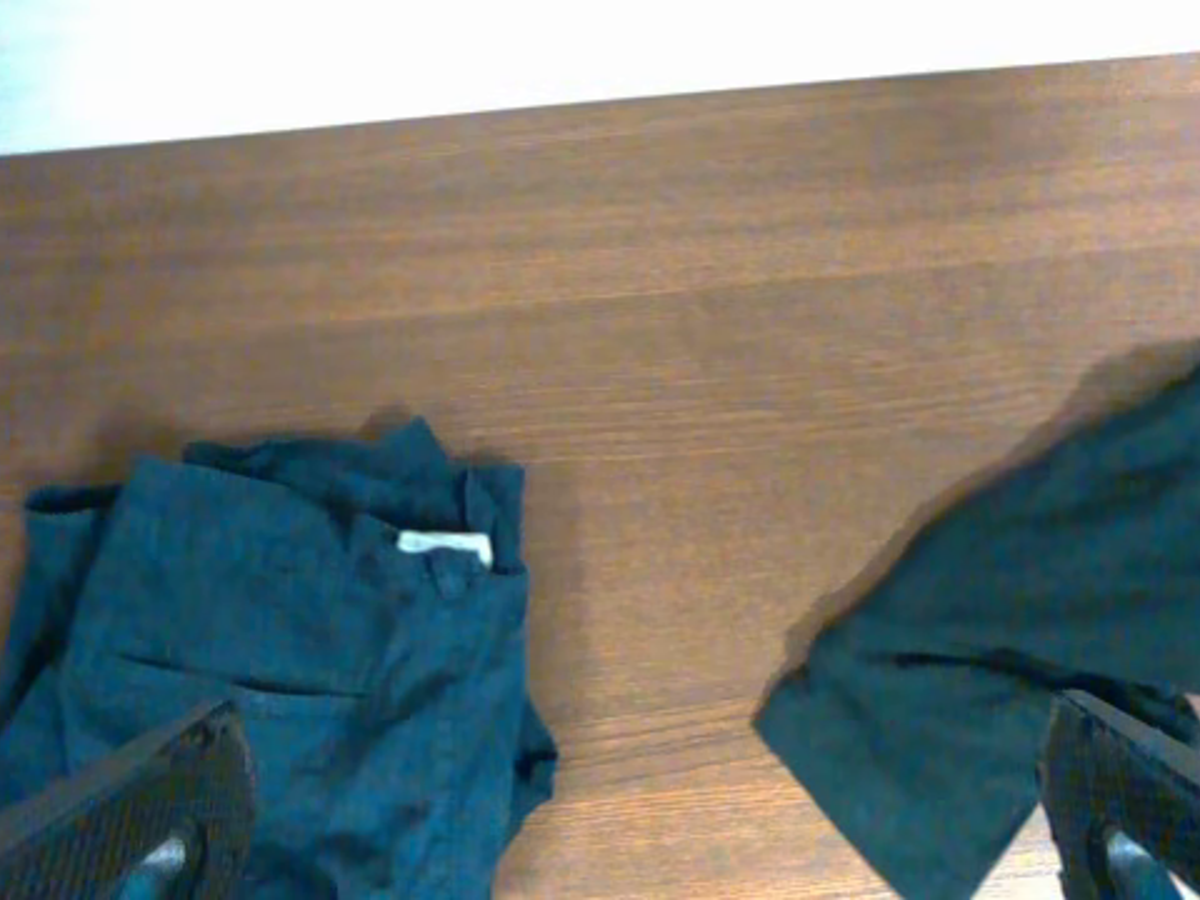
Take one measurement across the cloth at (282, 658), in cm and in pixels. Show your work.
Real span ≈ 26.5 cm
Opposite edges: (3, 658), (523, 658)
Span in the image = 523 - 3 = 520 px
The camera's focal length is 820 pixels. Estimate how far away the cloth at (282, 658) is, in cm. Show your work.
Depth = focal length * real span / span in the image = 820 * 26.5 / 520 = 41.8 cm
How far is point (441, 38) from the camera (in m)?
0.483
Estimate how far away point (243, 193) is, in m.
0.521
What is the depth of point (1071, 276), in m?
0.496
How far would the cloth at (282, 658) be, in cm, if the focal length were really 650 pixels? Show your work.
Depth = focal length * real span / span in the image = 650 * 26.5 / 520 = 33.1 cm
